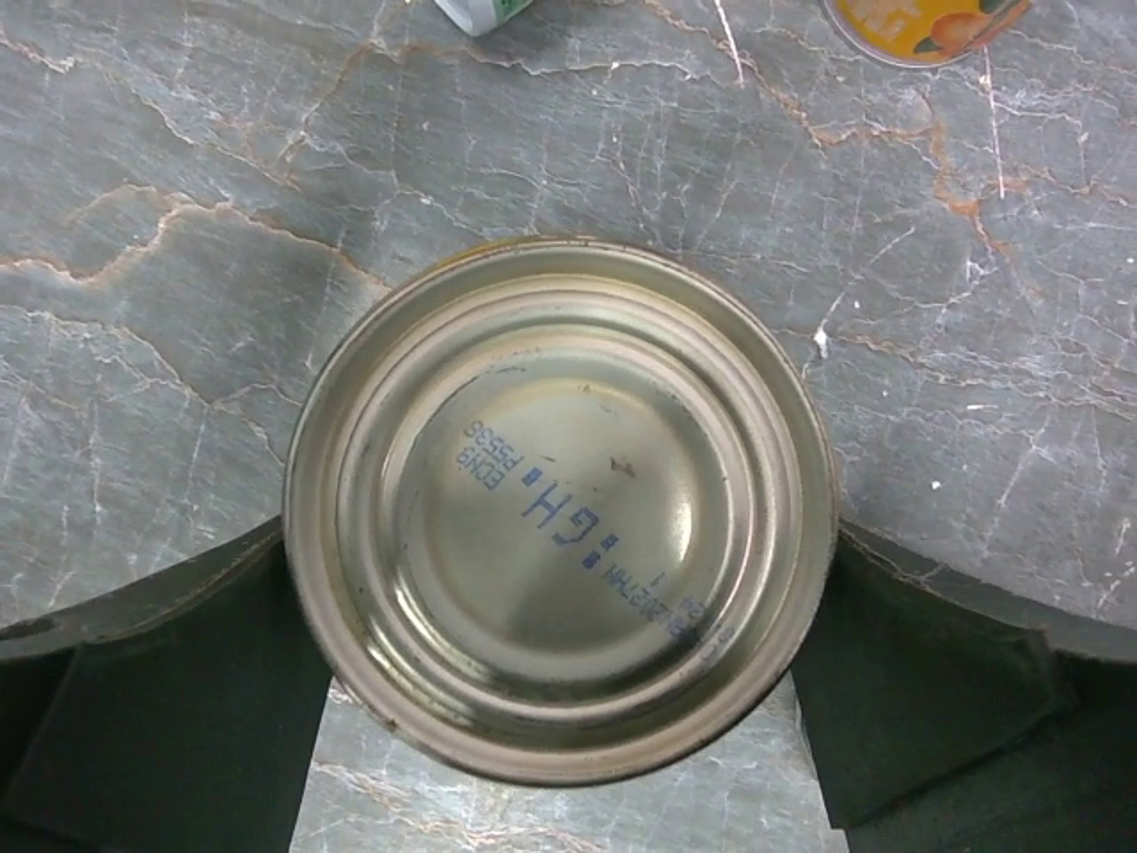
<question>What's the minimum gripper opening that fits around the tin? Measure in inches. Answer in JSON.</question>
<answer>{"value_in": 3.2}</answer>
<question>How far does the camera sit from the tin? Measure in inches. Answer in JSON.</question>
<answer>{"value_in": 4.1}</answer>
